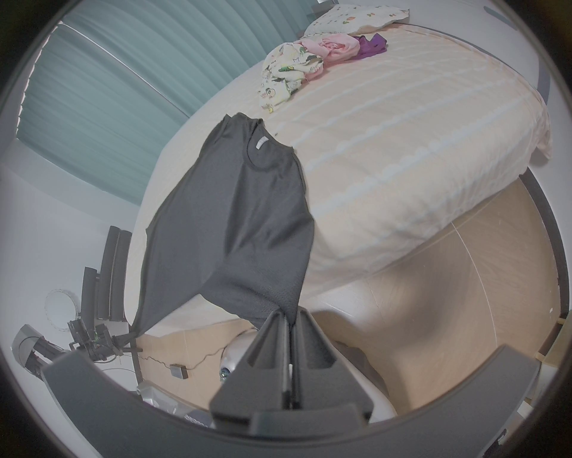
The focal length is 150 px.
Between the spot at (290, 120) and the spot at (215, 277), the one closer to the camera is the spot at (215, 277).
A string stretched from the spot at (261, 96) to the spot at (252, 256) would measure 460 millimeters.
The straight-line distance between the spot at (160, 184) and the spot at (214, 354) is 983 millimeters.
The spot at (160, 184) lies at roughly 660 millimeters from the camera.
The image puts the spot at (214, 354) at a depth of 686 millimeters.
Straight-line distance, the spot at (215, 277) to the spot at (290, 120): 346 millimeters.
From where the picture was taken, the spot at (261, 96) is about 366 millimeters away.
